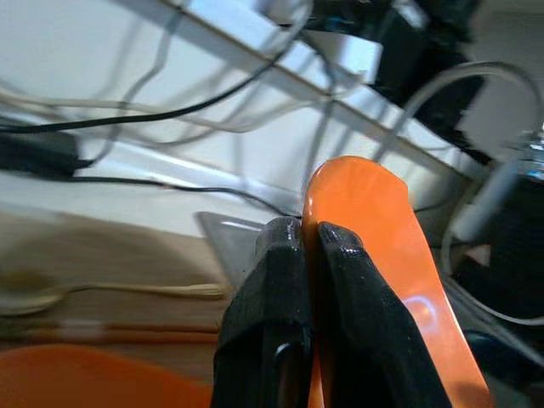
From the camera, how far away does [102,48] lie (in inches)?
14.24

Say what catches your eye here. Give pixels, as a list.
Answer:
- orange bowl (382,246)

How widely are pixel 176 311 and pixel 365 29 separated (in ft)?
1.385

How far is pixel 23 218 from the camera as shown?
0.279 m

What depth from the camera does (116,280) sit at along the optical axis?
27.0cm

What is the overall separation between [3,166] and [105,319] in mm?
198

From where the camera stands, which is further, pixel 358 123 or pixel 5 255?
pixel 358 123

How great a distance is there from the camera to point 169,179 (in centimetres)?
45.5

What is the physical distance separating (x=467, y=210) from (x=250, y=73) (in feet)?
1.846

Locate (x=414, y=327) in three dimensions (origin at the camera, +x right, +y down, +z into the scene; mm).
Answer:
(24, 22, 61)

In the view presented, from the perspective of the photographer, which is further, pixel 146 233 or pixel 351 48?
pixel 351 48

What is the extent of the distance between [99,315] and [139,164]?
0.789ft

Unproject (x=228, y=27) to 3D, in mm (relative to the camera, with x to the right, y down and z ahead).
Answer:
(-53, -196, 382)

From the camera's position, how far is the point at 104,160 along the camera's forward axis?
404 mm

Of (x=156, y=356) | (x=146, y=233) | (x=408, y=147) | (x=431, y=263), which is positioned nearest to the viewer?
(x=431, y=263)

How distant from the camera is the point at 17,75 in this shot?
13.58 inches

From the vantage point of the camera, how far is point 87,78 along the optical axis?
371 millimetres

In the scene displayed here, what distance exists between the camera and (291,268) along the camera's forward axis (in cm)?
6.8
